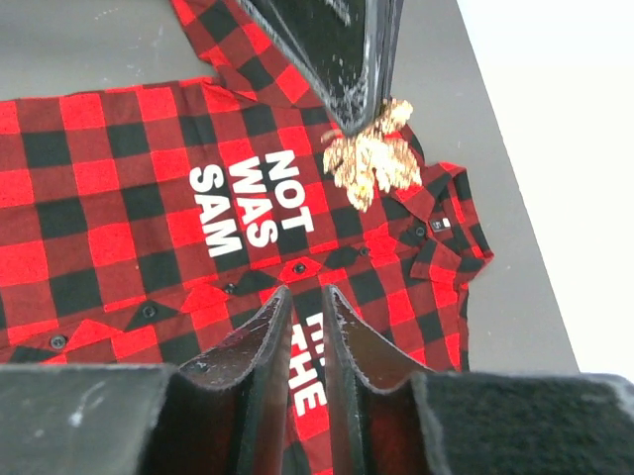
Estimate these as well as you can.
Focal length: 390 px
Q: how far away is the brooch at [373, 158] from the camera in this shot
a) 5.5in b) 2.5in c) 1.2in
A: a
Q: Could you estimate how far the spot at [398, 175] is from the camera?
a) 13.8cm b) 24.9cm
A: a
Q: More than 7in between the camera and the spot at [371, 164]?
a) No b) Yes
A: a
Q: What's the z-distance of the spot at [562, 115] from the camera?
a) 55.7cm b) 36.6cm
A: a
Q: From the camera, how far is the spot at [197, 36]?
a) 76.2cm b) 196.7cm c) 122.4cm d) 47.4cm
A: d
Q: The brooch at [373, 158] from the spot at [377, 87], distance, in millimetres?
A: 24mm
